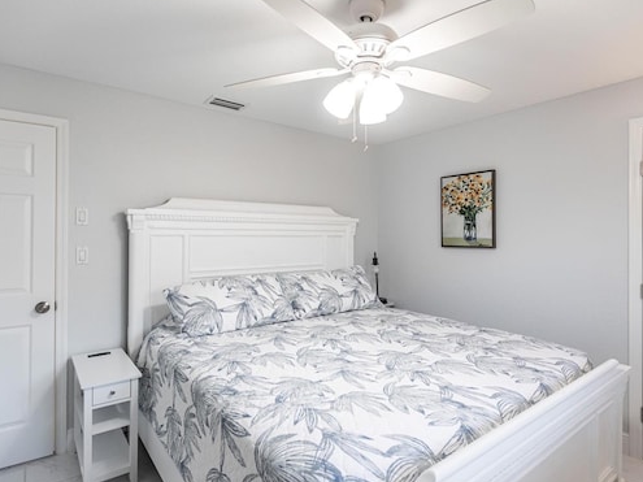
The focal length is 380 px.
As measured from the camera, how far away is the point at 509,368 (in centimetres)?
175

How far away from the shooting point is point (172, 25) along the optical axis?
5.91 ft

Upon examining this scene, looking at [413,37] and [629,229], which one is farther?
[629,229]

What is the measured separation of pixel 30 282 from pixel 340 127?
260cm

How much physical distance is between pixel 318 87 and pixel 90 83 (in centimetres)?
147

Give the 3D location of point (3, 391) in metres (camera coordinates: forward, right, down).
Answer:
(2.17, -1.83, 0.87)

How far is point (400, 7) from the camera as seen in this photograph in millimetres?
1643

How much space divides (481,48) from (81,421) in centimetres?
300

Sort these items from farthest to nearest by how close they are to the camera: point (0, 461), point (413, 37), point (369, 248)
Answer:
point (369, 248), point (0, 461), point (413, 37)

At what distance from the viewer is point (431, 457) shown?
113 cm

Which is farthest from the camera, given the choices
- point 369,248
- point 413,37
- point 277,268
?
point 369,248

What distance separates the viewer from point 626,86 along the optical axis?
95.7 inches

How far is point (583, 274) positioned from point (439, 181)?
1356 millimetres

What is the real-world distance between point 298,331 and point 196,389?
86 cm

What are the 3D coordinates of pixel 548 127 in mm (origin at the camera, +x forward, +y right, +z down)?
(2772, 1631, -810)

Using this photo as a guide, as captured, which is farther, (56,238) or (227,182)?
(227,182)

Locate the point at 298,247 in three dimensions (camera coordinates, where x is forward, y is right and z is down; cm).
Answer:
(331, -20, 6)

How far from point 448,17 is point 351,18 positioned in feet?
1.99

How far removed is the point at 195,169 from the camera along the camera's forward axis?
2876 mm

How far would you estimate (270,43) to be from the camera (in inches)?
76.7

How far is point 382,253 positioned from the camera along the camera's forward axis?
401 centimetres

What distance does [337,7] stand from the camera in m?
1.66

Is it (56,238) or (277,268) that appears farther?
(277,268)
